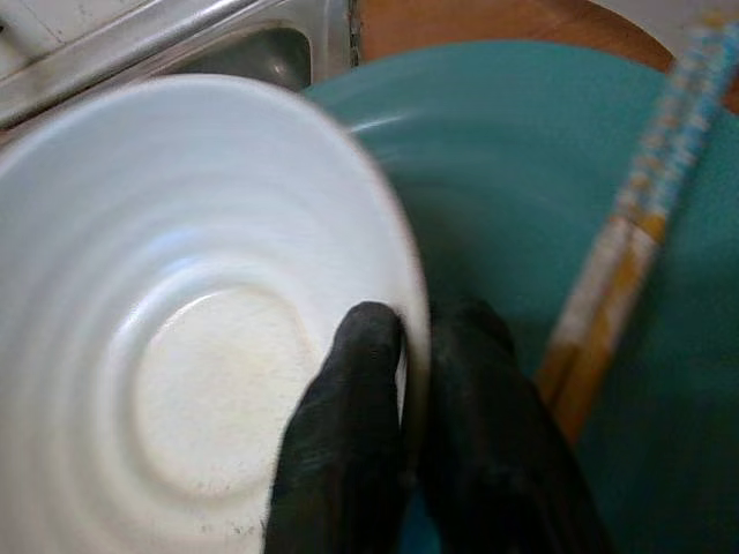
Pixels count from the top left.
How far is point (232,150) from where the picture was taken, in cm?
13.1cm
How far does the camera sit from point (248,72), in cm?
40.8cm
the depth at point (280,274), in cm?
13.9cm
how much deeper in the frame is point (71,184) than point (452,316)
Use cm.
5.7cm
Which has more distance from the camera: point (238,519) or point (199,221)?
point (199,221)
